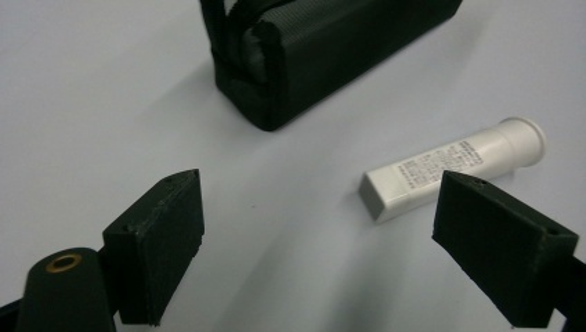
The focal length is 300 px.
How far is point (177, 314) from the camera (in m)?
0.12
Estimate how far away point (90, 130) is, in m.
0.16
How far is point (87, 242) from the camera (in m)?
0.13
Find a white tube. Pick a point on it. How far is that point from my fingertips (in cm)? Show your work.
Where the fingertips would meet: pixel (320, 183), depth ≈ 11.2 cm
White tube: pixel (503, 148), depth ≈ 13.6 cm
Forward = object depth − fingertip depth = 13.6 − 11.2 = 2.4 cm
Right of the fingertips ≈ 8.7 cm
Down from the fingertips ≈ -1.4 cm
Total distance = √(forward² + right² + down²) = √(2.4² + 8.7² + (-1.4)²) = 9.1 cm
